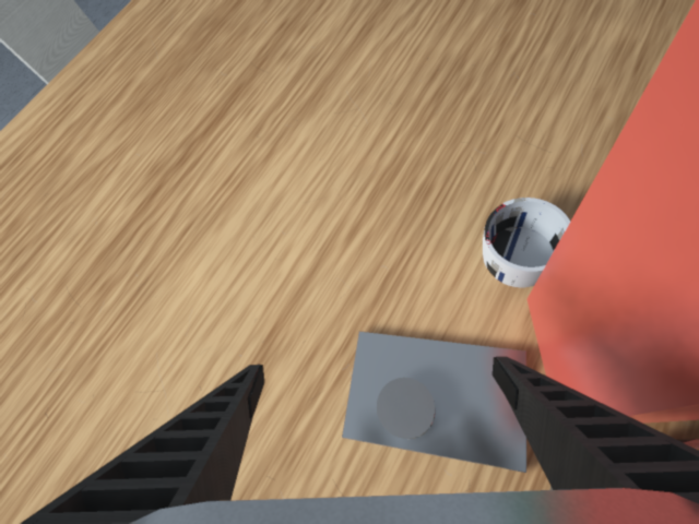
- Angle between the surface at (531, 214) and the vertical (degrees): 3
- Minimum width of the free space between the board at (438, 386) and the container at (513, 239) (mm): 47
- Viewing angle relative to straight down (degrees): 27
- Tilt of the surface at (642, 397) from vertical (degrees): 0
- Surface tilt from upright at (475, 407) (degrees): 90
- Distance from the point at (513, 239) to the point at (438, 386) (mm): 128
